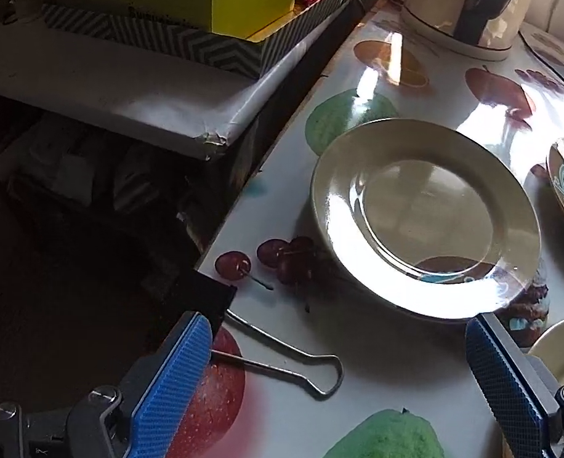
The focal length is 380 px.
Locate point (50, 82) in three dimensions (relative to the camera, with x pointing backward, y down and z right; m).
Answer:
(-0.299, -0.138, -0.232)

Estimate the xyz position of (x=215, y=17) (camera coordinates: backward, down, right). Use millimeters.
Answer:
(-271, -170, -59)

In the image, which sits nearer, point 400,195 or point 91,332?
point 400,195

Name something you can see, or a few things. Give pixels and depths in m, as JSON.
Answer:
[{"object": "binder clip", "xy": [289, 364], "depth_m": 0.177}]

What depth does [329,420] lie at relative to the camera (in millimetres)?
161

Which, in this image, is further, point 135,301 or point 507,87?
point 135,301

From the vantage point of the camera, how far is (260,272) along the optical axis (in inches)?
7.98

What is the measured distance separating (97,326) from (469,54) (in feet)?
2.796

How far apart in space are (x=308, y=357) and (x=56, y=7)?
1.507 feet

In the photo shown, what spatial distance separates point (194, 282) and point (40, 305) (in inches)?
31.78

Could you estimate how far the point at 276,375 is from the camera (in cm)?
17.3

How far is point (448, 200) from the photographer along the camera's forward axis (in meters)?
0.224

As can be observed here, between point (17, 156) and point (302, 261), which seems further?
point (17, 156)

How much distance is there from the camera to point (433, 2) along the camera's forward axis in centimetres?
32.9

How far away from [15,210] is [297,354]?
38.27 inches

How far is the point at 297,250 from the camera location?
0.211 m

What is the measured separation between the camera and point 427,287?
0.605ft

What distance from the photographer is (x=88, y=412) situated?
0.069 metres
